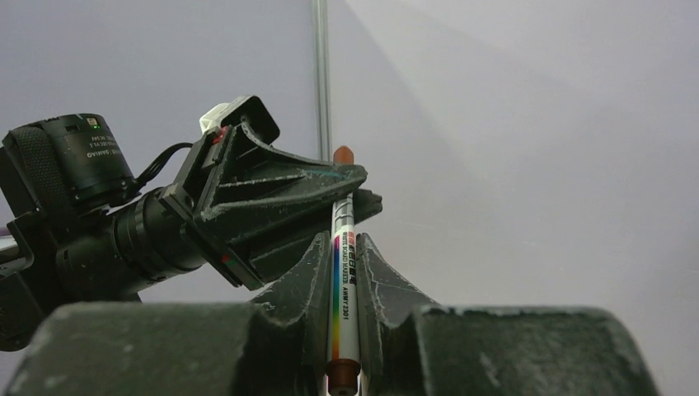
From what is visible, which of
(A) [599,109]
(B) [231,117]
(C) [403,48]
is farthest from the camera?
(C) [403,48]

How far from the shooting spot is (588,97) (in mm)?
613

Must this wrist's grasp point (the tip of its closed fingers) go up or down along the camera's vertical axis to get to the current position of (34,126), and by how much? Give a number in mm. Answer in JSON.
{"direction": "up", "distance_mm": 62}

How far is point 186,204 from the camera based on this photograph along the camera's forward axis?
183 mm

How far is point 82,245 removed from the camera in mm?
225

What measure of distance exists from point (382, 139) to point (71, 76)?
0.638 metres

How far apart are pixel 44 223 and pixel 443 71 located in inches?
29.34

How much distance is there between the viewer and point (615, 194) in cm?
60.8

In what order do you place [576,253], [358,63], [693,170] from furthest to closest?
[358,63], [576,253], [693,170]

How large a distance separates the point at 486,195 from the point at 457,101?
209 millimetres

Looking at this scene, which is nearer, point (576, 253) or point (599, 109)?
point (599, 109)

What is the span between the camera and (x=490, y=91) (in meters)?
0.719

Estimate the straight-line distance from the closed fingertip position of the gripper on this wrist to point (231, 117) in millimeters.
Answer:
173

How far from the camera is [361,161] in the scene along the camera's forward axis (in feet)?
3.170

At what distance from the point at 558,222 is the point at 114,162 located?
2.328ft

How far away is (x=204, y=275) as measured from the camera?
2.617ft

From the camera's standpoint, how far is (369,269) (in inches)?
3.97

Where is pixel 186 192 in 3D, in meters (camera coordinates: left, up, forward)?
(0.083, 0.003, 0.184)

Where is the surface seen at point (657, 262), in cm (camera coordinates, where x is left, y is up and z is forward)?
(-51.2, -10.5, 58.4)

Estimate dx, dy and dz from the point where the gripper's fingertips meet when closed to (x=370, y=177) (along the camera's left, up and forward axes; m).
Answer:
(-0.062, 0.074, 0.802)

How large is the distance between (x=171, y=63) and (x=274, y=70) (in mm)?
255

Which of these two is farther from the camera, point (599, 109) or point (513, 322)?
point (599, 109)

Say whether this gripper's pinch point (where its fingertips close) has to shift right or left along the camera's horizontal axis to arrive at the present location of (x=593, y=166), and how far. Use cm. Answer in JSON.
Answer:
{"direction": "right", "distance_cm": 43.6}

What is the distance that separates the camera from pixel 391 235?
3.067 feet

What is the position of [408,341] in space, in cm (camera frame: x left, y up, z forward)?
(-0.6, -1.3, 3.3)

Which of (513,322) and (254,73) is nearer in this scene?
(513,322)

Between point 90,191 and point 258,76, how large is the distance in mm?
692
